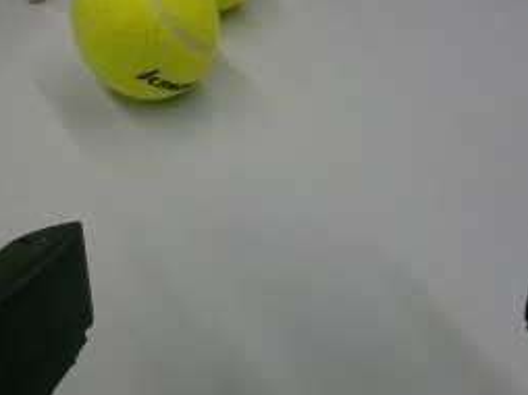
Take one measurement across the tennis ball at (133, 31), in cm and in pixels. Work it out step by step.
Actual size ≈ 6.1 cm
Endpoints: (73, 31), (217, 31)
Size in the image = 217 - 73 = 144 px
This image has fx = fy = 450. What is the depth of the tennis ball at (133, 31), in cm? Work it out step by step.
Depth = focal length × actual size / size in the image = 450 × 6.1 / 144 = 19.1 cm
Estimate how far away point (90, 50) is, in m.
0.195
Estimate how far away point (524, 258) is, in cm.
20.0
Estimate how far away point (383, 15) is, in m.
0.310
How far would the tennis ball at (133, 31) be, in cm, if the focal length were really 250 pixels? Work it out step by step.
Depth = focal length × actual size / size in the image = 250 × 6.1 / 144 = 10.6 cm
